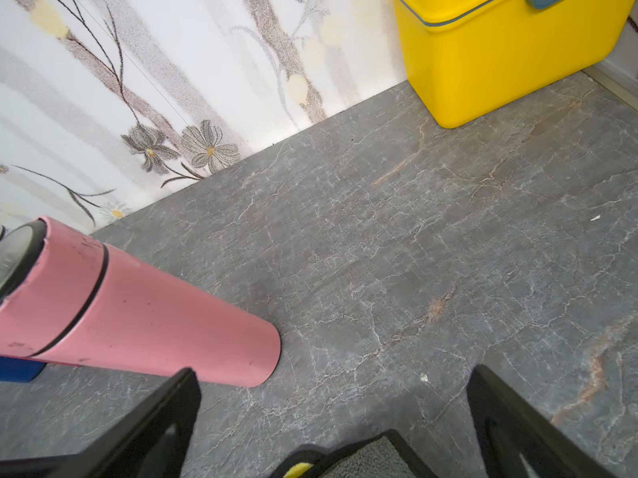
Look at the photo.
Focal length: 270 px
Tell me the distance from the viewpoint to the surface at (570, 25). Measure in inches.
Approx. 9.4 in.
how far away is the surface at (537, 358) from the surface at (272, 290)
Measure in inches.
Approx. 10.6 in.
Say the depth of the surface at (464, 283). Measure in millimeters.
Approx. 253 mm.
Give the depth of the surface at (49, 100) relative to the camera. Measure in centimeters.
Approx. 44.3 cm.
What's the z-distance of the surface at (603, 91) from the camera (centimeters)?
Approx. 28.4 cm.
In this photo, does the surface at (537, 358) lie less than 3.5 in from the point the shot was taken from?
No.
